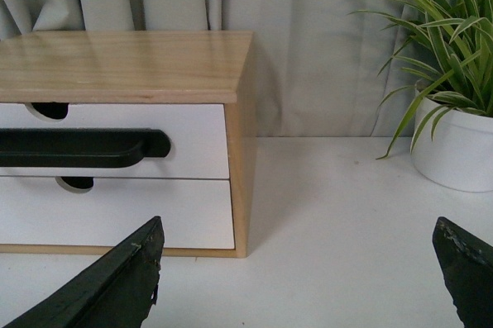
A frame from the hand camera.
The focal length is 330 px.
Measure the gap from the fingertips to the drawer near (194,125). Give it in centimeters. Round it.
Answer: From the end effector fingertips to the drawer near (194,125) it is 21cm.
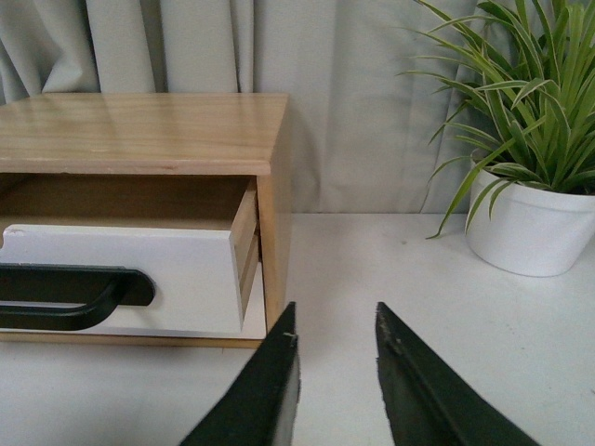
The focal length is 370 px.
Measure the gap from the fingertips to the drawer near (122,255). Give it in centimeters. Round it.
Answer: From the end effector fingertips to the drawer near (122,255) it is 17cm.
